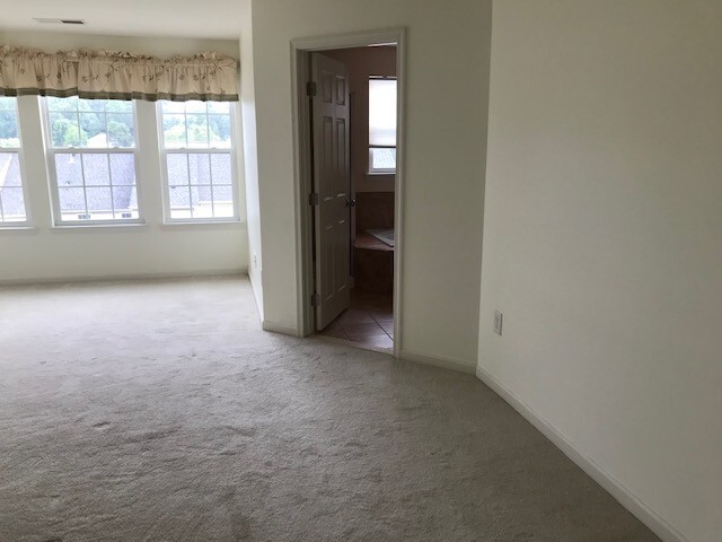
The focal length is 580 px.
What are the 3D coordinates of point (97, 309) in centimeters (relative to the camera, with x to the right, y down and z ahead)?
(-233, 34, 510)

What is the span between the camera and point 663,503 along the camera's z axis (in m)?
2.15

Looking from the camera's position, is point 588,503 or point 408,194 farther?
point 408,194

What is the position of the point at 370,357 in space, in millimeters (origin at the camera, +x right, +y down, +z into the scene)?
(66, 592, 3959)

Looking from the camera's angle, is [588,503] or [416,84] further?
[416,84]

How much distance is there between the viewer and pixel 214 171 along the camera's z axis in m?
6.27

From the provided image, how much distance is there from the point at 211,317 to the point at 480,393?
2491 millimetres

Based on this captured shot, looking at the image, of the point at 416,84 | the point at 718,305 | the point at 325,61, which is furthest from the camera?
the point at 325,61

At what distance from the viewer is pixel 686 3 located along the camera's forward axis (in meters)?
1.93

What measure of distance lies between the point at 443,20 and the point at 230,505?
2792 mm

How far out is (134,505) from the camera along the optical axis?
7.69ft

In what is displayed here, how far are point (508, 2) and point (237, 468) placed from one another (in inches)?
107

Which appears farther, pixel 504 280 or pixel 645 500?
pixel 504 280

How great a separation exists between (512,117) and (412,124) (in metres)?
0.68

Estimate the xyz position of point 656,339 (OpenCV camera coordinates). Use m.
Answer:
(1.10, 0.25, 2.15)

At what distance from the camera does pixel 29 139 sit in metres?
5.71

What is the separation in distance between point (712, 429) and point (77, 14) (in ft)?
17.0

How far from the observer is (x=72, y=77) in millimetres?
5535

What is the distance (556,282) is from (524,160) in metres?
0.67

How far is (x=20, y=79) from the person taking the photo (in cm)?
542

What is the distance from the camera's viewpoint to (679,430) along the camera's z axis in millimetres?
2053

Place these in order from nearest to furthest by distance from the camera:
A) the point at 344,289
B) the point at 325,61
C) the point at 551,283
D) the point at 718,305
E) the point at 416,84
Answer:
the point at 718,305 → the point at 551,283 → the point at 416,84 → the point at 325,61 → the point at 344,289

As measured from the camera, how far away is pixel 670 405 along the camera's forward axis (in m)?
2.09
